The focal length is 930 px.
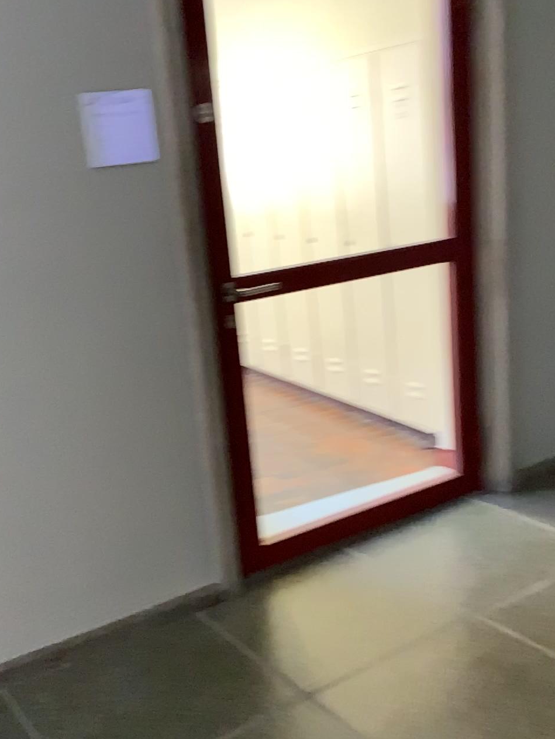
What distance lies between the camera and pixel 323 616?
3.05 meters

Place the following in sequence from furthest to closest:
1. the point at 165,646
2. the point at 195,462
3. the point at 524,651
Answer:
the point at 195,462, the point at 165,646, the point at 524,651

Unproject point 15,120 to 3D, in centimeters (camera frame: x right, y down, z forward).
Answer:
(-73, -69, 262)

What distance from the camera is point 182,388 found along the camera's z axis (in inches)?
119

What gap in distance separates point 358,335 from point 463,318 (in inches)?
42.6

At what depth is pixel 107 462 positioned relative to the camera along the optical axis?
9.62ft

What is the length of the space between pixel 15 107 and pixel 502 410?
226cm

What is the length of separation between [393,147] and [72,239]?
2.17 metres

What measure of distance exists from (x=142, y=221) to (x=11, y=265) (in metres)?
0.43

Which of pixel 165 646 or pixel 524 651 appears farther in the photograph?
pixel 165 646

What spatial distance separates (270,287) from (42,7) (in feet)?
4.04

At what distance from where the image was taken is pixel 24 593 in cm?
285

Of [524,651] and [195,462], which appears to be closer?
[524,651]

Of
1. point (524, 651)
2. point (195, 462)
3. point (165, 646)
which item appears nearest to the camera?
point (524, 651)

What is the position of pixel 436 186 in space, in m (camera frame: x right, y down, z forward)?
(0.65, -0.74, 3.79)

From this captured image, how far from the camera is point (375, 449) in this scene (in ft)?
14.5

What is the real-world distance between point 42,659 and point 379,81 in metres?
2.99

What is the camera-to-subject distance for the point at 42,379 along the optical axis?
2776 mm

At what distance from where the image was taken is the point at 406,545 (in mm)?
3523

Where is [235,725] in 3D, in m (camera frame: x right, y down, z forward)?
(-0.12, 0.97, 2.52)

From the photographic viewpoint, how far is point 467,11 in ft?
11.7

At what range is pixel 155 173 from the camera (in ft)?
9.39
